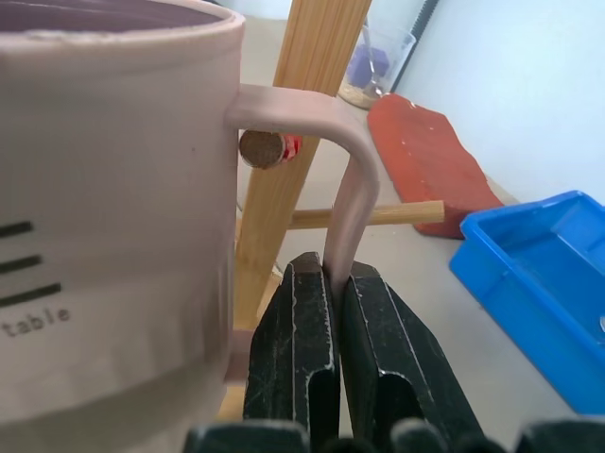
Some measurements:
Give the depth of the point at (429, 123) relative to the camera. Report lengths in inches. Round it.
The point at (429, 123) sits about 20 in away.

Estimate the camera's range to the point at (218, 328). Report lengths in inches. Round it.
4 in.

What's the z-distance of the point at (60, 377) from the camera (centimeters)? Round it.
7 cm or so.

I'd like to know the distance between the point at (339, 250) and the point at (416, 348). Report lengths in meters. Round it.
~0.02 m

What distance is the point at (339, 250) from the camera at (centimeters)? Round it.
Looks like 7 cm.

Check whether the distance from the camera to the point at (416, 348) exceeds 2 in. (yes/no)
Yes.

